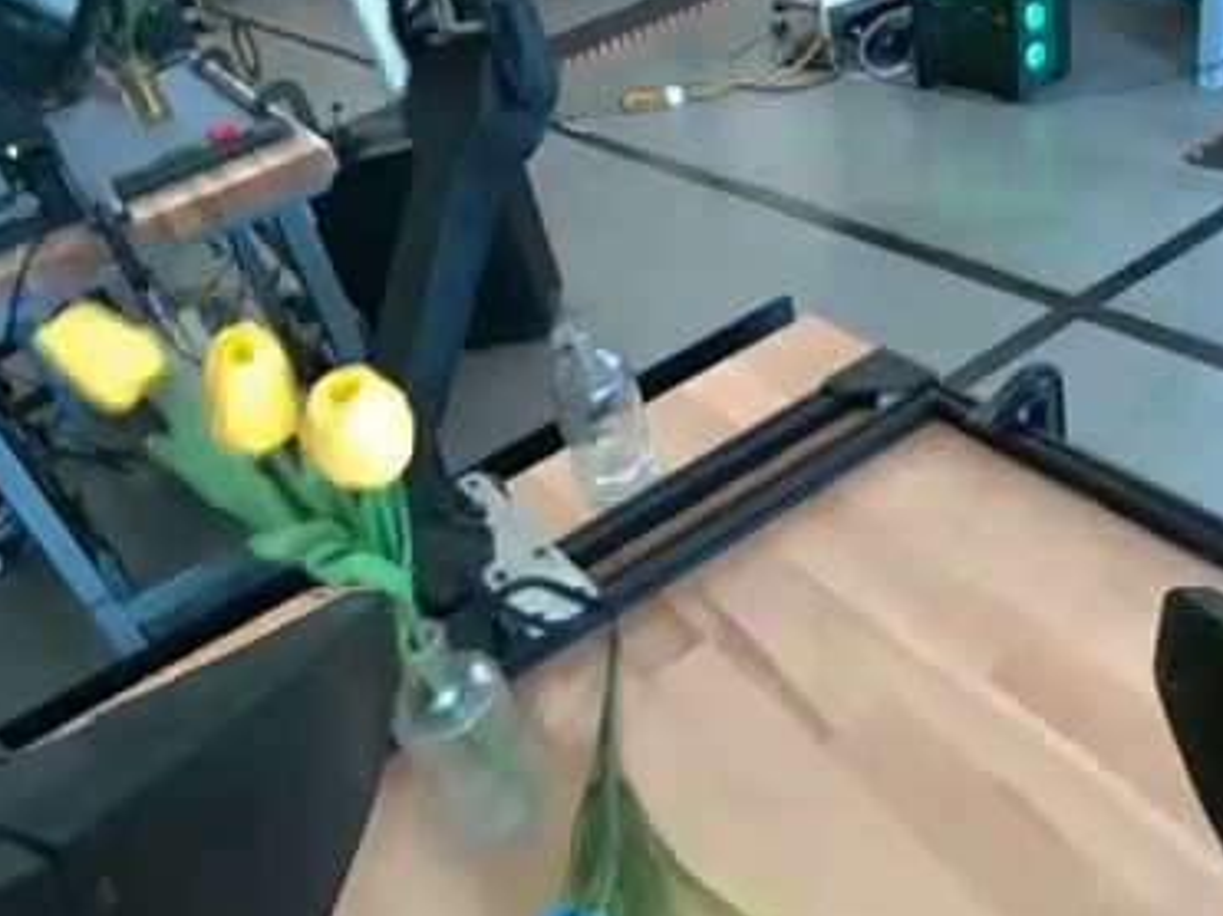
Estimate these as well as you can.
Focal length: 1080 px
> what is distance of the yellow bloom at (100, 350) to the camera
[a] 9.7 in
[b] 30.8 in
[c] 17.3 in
[c]
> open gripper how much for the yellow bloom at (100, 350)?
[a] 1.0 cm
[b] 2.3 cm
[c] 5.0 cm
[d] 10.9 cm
[c]
